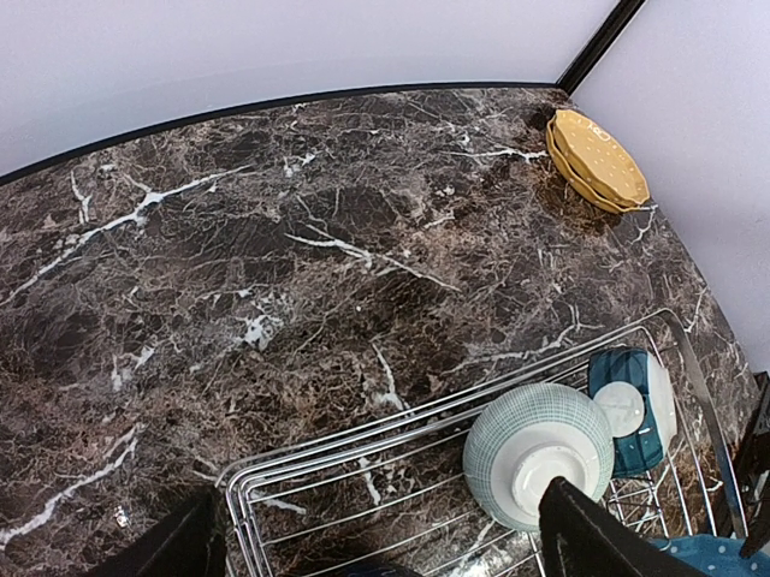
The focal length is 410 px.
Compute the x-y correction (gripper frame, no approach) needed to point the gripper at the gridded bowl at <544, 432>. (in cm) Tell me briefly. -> Go 10.1 cm to the right and 8.6 cm down.
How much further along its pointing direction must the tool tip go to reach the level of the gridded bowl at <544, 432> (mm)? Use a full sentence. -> Only counting the approach direction, the gridded bowl at <544, 432> is forward of the fingertip plane by 112 mm.
